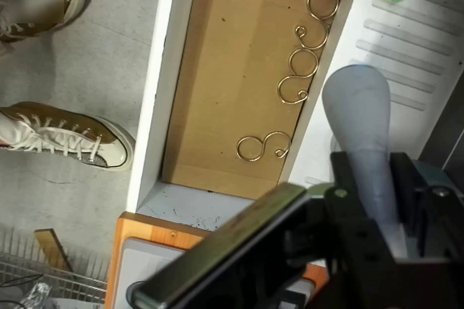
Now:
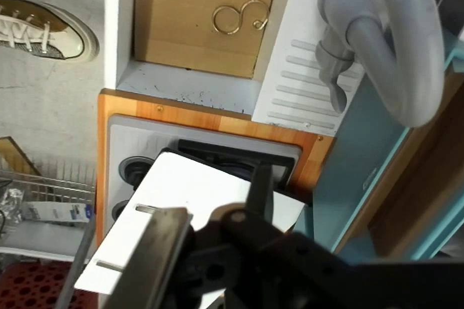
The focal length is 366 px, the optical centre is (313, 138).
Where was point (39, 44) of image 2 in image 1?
[89, 153]
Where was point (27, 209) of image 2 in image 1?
[50, 305]
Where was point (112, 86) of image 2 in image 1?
[133, 209]
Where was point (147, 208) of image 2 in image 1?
out of view
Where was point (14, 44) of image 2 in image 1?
[67, 153]
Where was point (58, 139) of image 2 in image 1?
[94, 233]
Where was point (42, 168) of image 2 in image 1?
[74, 262]
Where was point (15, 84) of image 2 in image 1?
[67, 180]
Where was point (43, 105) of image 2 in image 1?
[87, 201]
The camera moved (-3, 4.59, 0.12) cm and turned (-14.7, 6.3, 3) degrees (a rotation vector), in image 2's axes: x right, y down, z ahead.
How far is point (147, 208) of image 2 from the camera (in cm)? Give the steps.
In image 1: out of view, so can't triangulate
Depth: about 45.2 cm
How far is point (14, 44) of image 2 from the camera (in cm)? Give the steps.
In image 1: (67, 153)
Lens distortion: small
With the camera's turn undone = (67, 153) rotated by (14.7, -6.3, -3) degrees = (-3, 71)
Disparity in y = 71 - 44 = 27 px
Pixels from centre = 71 - 138 = -67 px
Depth = (focal length * move down - pixels from centre * move ahead) / disparity = (366 * 4.59 - (-67) * 0.12) / 27 = (1679.94 - (-8.04)) / 27 = 1687.98 / 27 = 62.5 cm
